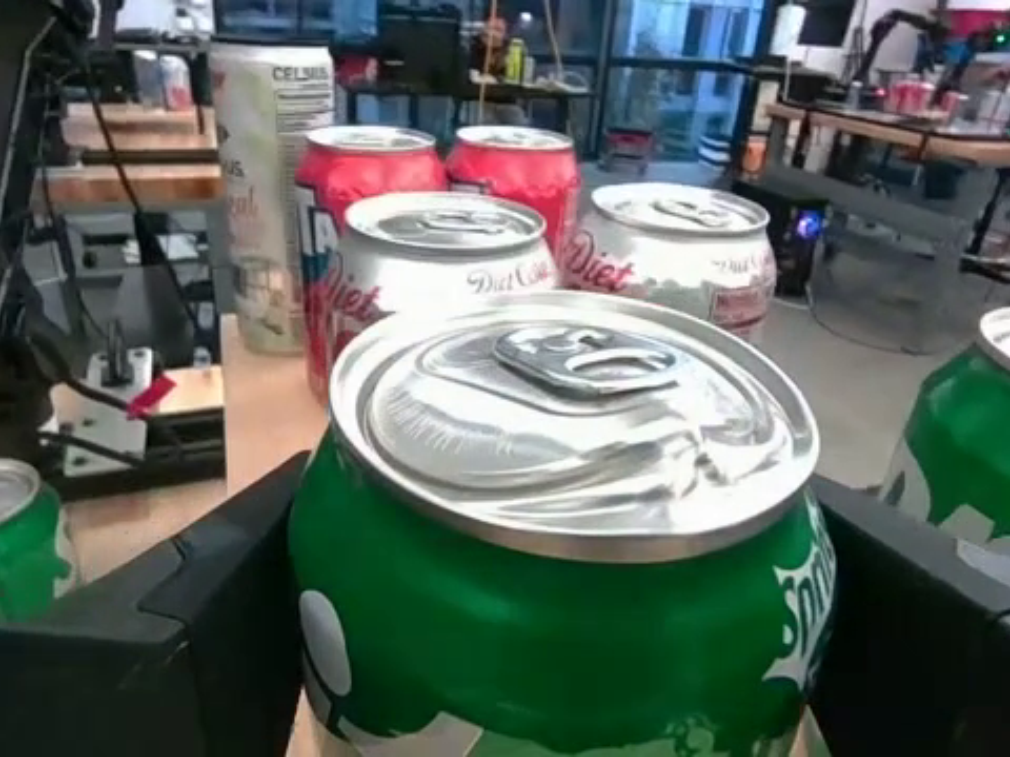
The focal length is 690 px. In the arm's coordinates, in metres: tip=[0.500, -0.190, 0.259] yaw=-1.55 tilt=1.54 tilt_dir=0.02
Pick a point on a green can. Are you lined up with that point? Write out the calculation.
Green can: pixel (548, 549)
Going straight down, the gripper lands at: (559, 486)
Error right in the image ≈ -0.007 m
Error up in the image ≈ -0.046 m
Image right, in the arm's axes = (cos(yaw), sin(yaw)) = (cos(-1.55), sin(-1.55)) = (0.021, -1.000)
Image up, in the arm's axes = (-sin(yaw), cos(yaw)) = (1.000, 0.021)
Move = error right · image right + error up · image up = -0.007 · (0.021, -1.000) + (-0.046) · (1.000, 0.021) = (-0.046, 0.006) m
Goal = tip + move = (0.500, -0.190) + (-0.046, 0.006) = (0.454, -0.184) m
Length of the move = √((-0.046)² + 0.006²) = 0.046 m
Lined up (within 0.02 m)? 0.046 ≥ 0.02, so no
